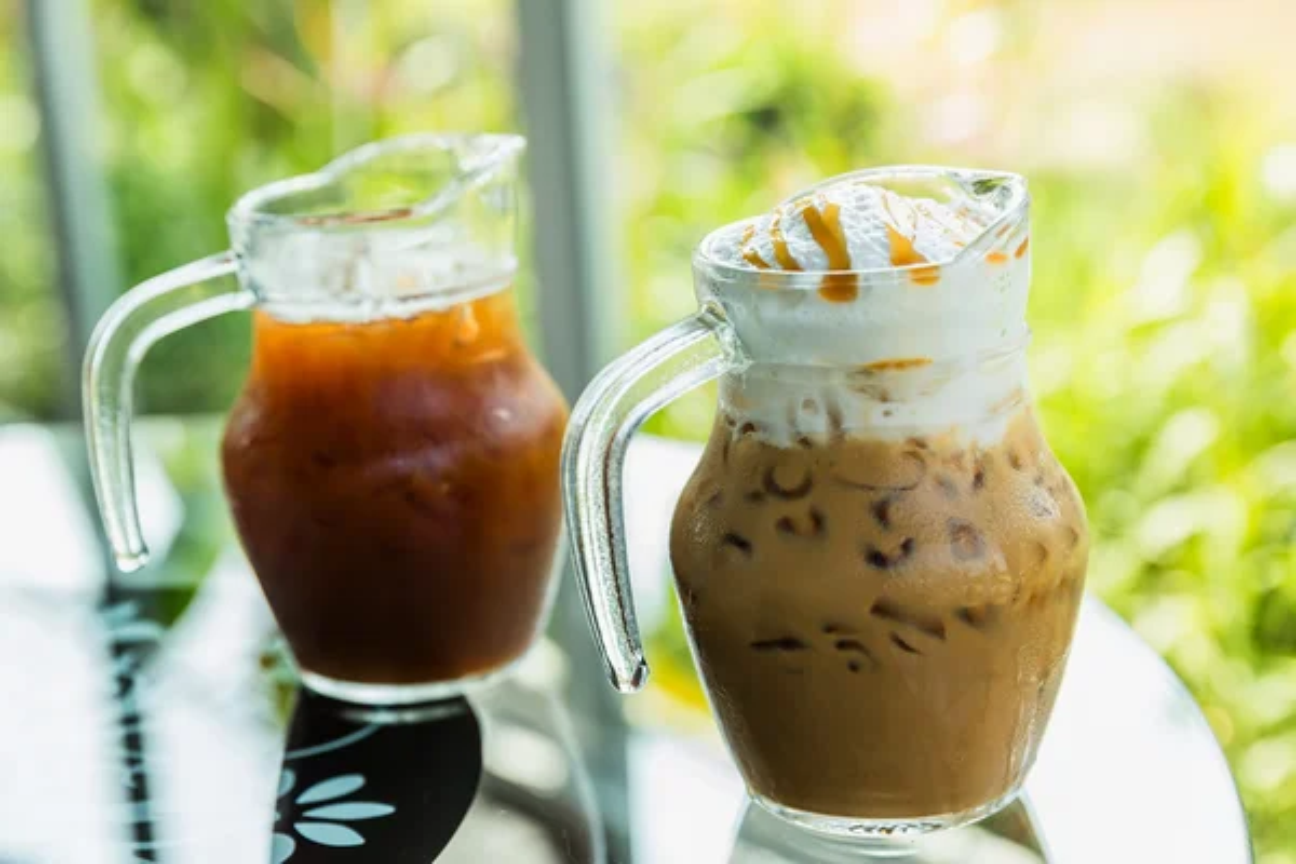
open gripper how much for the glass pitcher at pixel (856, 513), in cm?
11.3 cm.
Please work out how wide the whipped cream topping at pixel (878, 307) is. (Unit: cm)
6.6 cm.
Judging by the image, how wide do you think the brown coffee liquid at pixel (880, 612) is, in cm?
9.0 cm.
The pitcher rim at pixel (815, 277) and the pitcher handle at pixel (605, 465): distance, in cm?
6.6 cm.
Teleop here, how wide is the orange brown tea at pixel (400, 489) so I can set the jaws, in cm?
8.4 cm.
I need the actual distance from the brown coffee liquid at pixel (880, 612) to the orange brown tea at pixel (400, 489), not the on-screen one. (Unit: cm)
15.0 cm.
